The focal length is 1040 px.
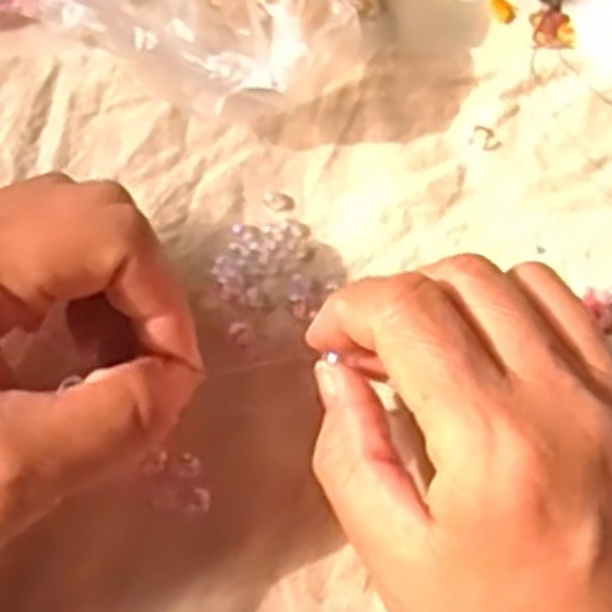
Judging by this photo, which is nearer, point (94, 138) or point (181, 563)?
point (181, 563)

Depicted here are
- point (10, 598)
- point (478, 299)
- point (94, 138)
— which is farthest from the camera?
point (94, 138)

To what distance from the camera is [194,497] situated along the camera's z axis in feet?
1.021

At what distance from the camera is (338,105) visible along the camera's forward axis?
0.342 metres

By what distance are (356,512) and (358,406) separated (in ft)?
0.091

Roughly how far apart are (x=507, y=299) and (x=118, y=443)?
0.100 metres

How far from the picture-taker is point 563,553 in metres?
0.232

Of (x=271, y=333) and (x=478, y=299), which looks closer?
(x=478, y=299)

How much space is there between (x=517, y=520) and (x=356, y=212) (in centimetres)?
13.3

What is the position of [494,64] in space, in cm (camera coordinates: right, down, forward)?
(6.4, -8.2, 34.5)

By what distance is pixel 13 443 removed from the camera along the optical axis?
24.2 centimetres

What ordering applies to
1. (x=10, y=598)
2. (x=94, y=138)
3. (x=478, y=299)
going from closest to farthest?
1. (x=478, y=299)
2. (x=10, y=598)
3. (x=94, y=138)

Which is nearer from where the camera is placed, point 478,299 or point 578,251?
point 478,299

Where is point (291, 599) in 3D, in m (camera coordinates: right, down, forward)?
(-0.004, 0.084, 0.309)

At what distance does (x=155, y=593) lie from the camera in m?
0.310

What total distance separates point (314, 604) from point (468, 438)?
98 mm

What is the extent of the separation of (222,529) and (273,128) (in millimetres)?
128

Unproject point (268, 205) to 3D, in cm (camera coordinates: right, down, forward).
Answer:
(-1.2, -3.2, 33.5)

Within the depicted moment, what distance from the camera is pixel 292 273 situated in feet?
1.086

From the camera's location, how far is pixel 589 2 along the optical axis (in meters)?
0.327

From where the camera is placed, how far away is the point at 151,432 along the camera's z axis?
258mm

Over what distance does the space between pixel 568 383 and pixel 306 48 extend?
0.132 metres

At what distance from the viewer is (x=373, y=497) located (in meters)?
0.266
